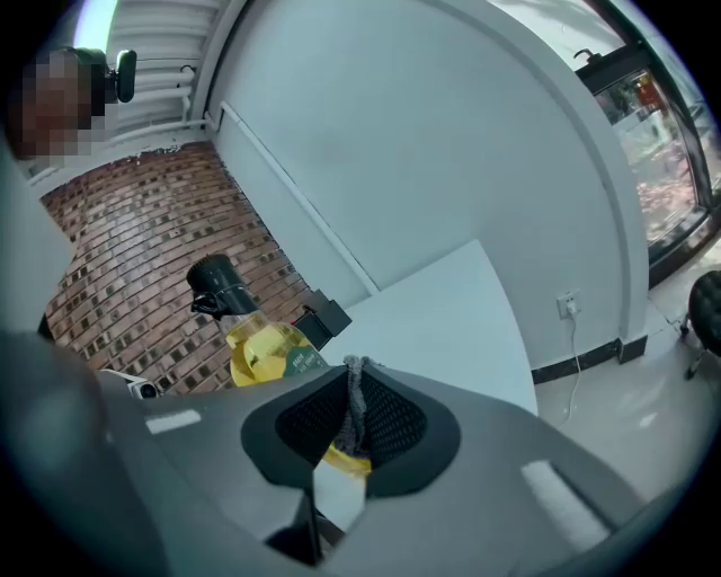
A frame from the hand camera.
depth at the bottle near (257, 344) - 9.0cm.
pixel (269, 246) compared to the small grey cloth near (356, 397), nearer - The small grey cloth near (356, 397).
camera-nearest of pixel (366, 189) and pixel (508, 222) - Pixel (508, 222).
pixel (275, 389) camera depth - 6.4cm.
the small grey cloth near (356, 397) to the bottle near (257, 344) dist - 6.9cm.
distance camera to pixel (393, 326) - 33.9cm.
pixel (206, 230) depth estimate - 69.3cm.
